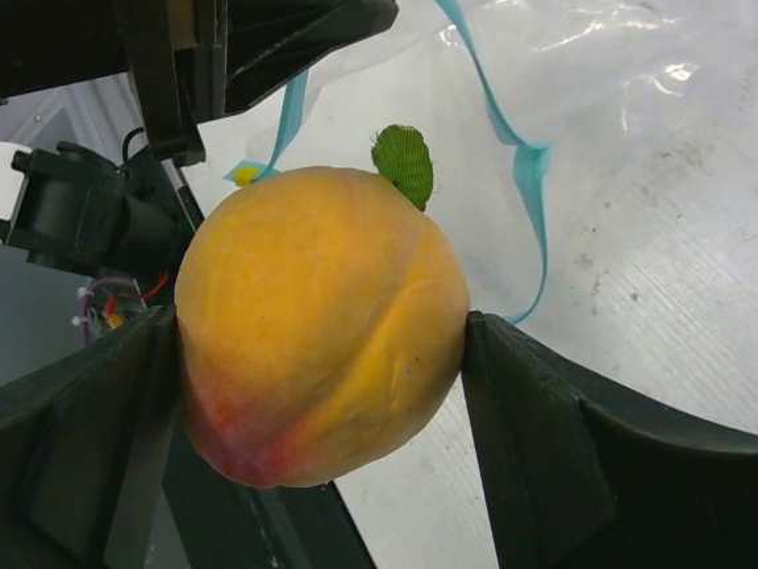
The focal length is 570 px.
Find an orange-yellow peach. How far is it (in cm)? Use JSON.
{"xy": [307, 266], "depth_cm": 12.0}
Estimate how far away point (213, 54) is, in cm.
15.6
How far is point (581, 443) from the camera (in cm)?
7.9
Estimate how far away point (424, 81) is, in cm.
42.5
